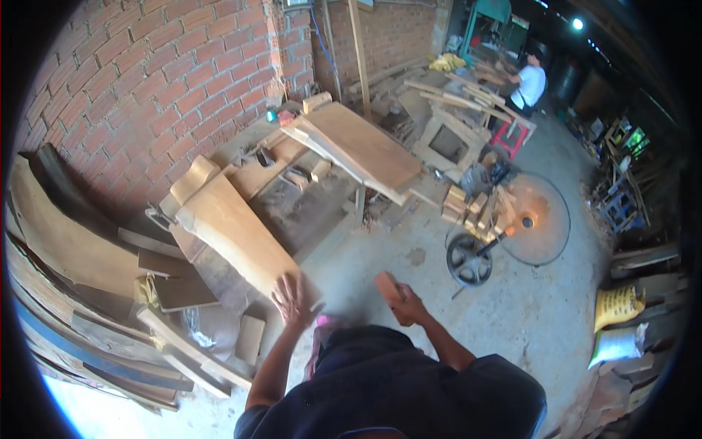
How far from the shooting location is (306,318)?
0.536 metres

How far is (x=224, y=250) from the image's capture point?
2.078ft

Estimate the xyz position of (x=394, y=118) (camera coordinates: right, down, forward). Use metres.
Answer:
(0.362, -0.860, 1.736)

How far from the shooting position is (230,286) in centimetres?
60.8

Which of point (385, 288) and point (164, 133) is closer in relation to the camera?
point (385, 288)

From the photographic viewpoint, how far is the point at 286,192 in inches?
30.65

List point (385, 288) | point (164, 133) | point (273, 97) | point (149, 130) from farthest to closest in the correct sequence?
point (273, 97) > point (164, 133) > point (149, 130) > point (385, 288)

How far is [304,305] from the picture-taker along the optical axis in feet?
1.850

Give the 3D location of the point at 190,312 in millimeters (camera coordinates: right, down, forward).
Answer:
(-746, 425, 782)

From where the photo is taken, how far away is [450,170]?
171.8cm

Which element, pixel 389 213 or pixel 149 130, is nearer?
pixel 149 130

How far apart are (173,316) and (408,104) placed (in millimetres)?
2208

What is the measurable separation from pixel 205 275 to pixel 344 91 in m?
1.729

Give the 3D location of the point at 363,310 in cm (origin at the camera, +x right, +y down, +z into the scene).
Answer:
(7.0, 53.1, 125.0)

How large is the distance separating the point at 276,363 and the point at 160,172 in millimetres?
1165

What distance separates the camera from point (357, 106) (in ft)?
5.697

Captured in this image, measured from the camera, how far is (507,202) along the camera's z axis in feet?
5.177

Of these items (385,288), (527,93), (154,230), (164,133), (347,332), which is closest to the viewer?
(347,332)

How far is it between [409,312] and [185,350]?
1.018 meters

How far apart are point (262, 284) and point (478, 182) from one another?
188.0cm

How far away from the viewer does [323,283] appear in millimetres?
1316

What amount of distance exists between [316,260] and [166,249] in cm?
87.7
